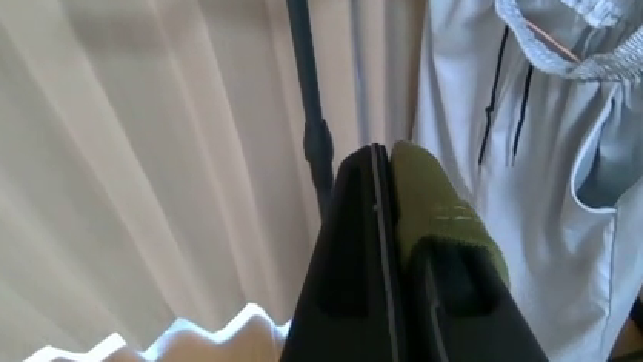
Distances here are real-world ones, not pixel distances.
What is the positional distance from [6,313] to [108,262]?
0.989ft

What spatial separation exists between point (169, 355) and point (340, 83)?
90.7cm

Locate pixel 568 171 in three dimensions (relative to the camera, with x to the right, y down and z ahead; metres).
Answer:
(0.262, -0.010, 0.518)

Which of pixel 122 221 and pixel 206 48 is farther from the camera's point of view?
pixel 122 221

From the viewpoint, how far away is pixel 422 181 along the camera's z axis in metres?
0.091

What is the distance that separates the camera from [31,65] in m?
0.746

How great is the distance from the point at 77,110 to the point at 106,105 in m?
0.058

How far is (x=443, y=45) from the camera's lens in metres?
0.685

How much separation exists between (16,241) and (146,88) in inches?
17.52

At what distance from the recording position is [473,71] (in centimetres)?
67.0

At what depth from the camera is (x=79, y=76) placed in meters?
0.739

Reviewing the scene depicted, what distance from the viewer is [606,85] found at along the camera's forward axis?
432 millimetres

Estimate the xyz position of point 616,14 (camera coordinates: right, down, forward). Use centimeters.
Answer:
(26.3, -14.9, 43.3)

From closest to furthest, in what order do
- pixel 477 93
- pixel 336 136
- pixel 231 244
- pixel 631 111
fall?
pixel 631 111
pixel 477 93
pixel 336 136
pixel 231 244

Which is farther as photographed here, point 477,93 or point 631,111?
point 477,93

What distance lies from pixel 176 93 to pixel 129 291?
1.818 feet

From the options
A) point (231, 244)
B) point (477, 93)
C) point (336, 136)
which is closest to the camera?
point (477, 93)

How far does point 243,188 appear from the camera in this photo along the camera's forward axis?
0.975 metres

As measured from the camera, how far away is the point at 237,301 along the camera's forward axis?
1.299m

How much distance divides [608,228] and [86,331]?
3.944ft

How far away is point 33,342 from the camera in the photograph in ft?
4.134

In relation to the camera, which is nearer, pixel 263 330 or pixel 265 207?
pixel 265 207

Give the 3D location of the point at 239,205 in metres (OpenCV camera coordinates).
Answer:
(-0.167, 0.050, 1.034)
